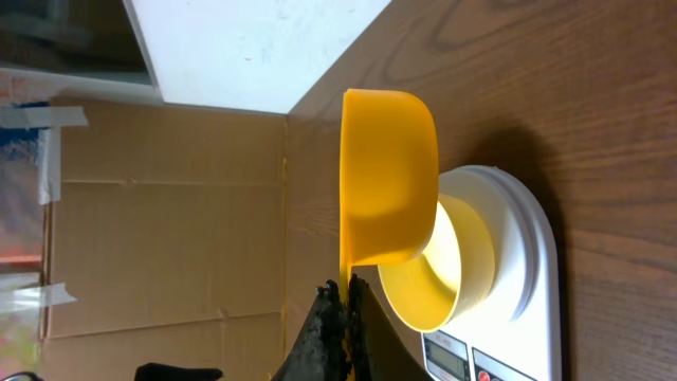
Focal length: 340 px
From this vantage point, how far off is the spot at pixel x=656, y=188?
(A) 175.9 centimetres
(B) 41.5 centimetres
(C) 20.2 centimetres
(D) 85.4 centimetres
Answer: (C) 20.2 centimetres
For the spot at pixel x=73, y=342 and the spot at pixel x=519, y=58, whose distance to the camera is larger?
(A) the spot at pixel x=73, y=342
(B) the spot at pixel x=519, y=58
Answer: (A) the spot at pixel x=73, y=342
In terms of depth, which comes first from the camera: the spot at pixel x=476, y=142 or the spot at pixel x=51, y=97?
(A) the spot at pixel x=51, y=97
(B) the spot at pixel x=476, y=142
Answer: (B) the spot at pixel x=476, y=142
